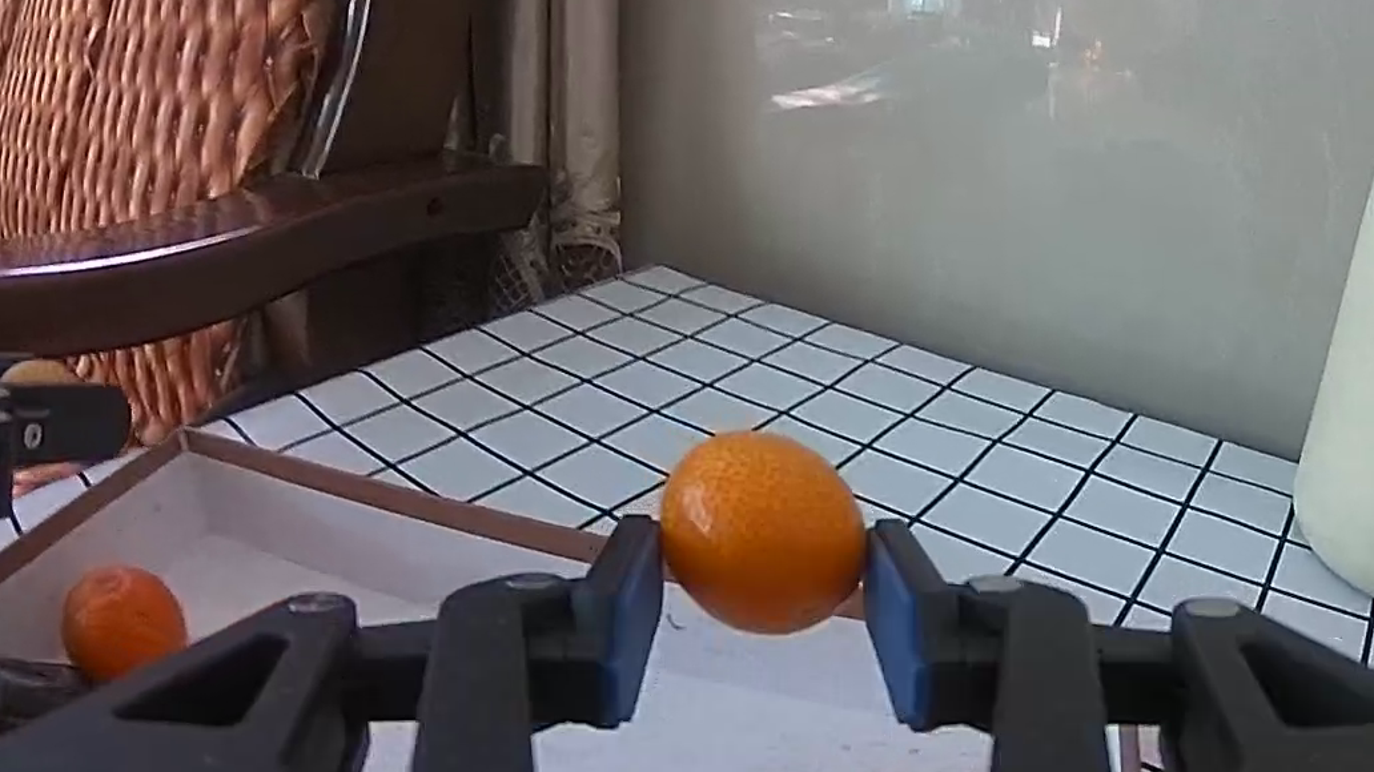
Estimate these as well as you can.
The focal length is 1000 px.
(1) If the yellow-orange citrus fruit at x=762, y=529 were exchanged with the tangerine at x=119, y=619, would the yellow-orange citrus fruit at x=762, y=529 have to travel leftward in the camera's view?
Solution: yes
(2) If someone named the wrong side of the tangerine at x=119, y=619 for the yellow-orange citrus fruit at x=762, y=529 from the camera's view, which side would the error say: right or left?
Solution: left
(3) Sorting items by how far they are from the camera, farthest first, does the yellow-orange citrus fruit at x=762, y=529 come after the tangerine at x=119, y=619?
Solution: yes
